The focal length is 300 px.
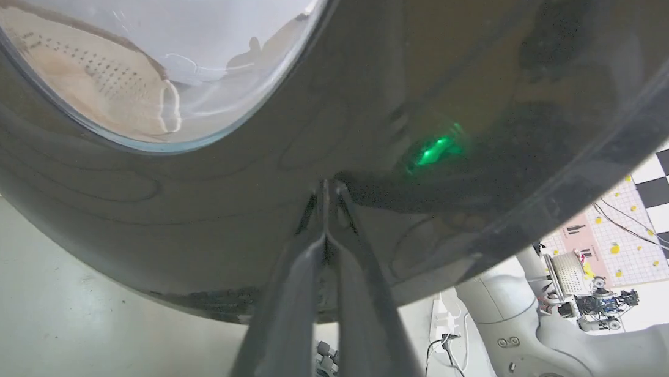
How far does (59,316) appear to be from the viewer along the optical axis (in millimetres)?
414

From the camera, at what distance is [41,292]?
1.325 ft

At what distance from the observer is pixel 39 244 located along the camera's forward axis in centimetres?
41.2

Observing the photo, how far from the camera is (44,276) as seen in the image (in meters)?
0.410

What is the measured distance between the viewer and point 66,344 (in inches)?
16.15

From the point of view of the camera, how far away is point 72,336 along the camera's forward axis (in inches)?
16.49

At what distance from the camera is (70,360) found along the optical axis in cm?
40.7

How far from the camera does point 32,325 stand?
1.273 feet

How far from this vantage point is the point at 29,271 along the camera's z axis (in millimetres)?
397
